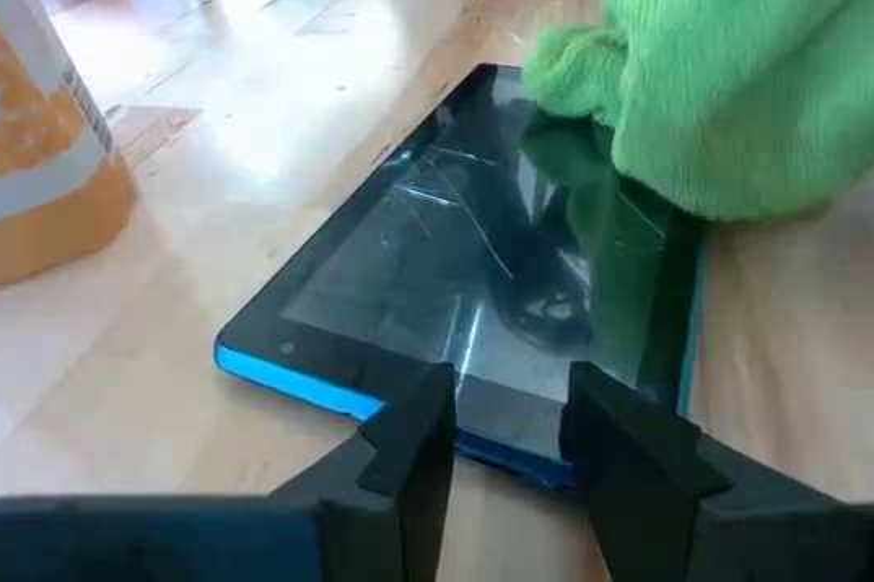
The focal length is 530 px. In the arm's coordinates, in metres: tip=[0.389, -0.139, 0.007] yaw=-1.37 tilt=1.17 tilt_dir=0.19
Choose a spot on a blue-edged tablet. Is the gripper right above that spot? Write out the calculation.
Blue-edged tablet: pixel (500, 262)
Spot straight below the gripper: (508, 417)
Error right in the image: about 0.001 m
Error up in the image: about 0.053 m
Image right, in the arm's axes = (cos(yaw), sin(yaw)) = (cos(-1.37), sin(-1.37)) = (0.199, -0.980)
Image up, in the arm's axes = (-sin(yaw), cos(yaw)) = (0.980, 0.199)
Move = error right * image right + error up * image up = 0.001 * (0.199, -0.980) + 0.053 * (0.980, 0.199) = (0.052, 0.010) m
Target = tip + move = (0.389, -0.139) + (0.052, 0.010) = (0.441, -0.129) m
Distance to move = sqrt(0.052^2 + 0.010^2) = 0.053 m
Lined up (within 0.02 m)? 0.053 >= 0.02, so no
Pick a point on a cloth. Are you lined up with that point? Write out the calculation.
Cloth: pixel (764, 95)
Spot straight below the gripper: (508, 417)
Error right in the image: about 0.073 m
Error up in the image: about 0.077 m
Image right, in the arm's axes = (cos(yaw), sin(yaw)) = (cos(-1.37), sin(-1.37)) = (0.199, -0.980)
Image up, in the arm's axes = (-sin(yaw), cos(yaw)) = (0.980, 0.199)
Move = error right * image right + error up * image up = 0.073 * (0.199, -0.980) + 0.077 * (0.980, 0.199) = (0.090, -0.056) m
Target = tip + move = (0.389, -0.139) + (0.090, -0.056) = (0.479, -0.195) m
Distance to move = sqrt(0.090^2 + (-0.056)^2) = 0.106 m
Lined up (within 0.02 m)? 0.106 >= 0.02, so no
